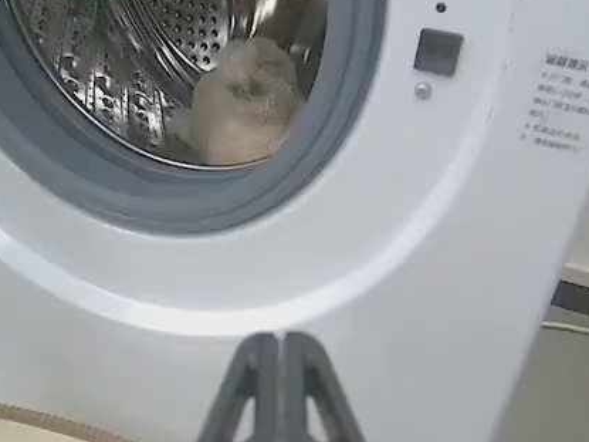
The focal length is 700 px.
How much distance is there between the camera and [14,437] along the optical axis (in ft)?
1.88

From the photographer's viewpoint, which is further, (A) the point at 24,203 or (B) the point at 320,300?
(A) the point at 24,203

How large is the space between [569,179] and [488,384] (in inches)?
5.99

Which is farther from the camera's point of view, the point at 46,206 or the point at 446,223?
the point at 46,206

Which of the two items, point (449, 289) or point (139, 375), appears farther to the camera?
point (139, 375)

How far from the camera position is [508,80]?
36.9 centimetres

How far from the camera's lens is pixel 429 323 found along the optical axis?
1.483 feet

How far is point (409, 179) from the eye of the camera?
434mm

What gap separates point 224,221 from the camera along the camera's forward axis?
1.637 ft

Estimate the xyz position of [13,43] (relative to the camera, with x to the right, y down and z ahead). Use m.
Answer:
(-0.226, -0.141, 0.566)

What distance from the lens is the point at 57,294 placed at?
0.57 meters

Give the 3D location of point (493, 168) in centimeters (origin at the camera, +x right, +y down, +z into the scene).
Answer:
(10.8, -2.8, 39.2)

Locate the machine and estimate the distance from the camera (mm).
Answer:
(210, 233), 513 mm

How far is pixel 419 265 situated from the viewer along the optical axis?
436 mm

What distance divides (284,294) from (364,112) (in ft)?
0.48

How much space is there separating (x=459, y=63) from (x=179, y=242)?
239mm

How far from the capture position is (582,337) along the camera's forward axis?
97.0 centimetres

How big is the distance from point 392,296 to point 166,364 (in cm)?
21.3
